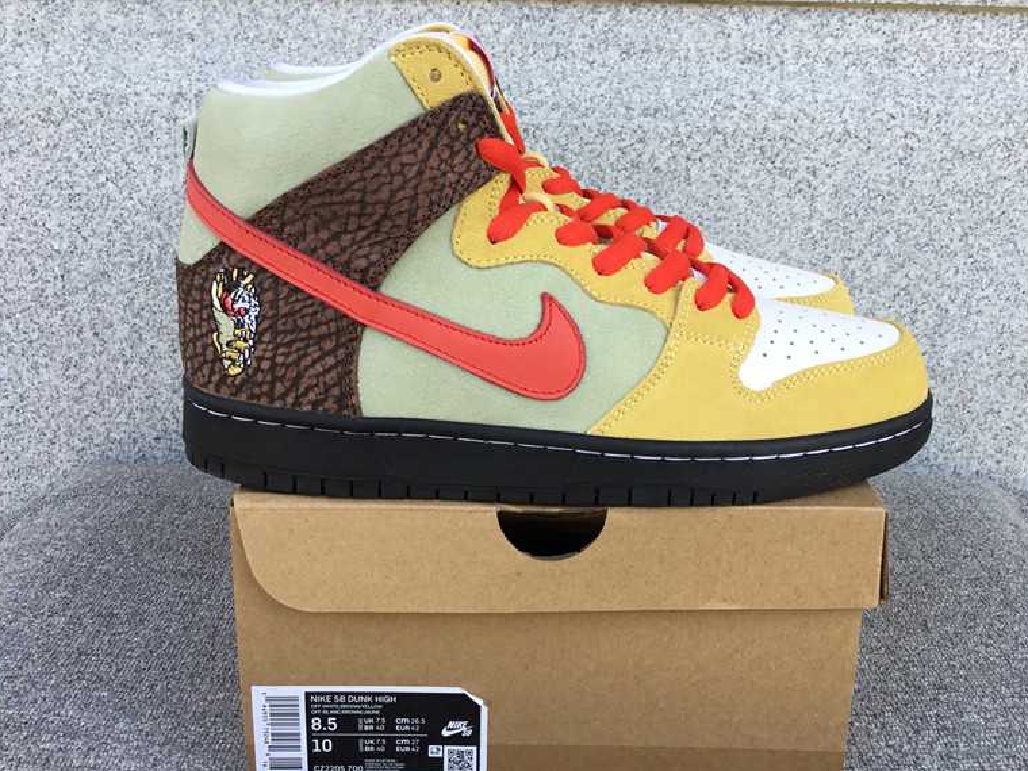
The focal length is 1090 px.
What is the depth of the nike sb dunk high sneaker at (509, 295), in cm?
42.2
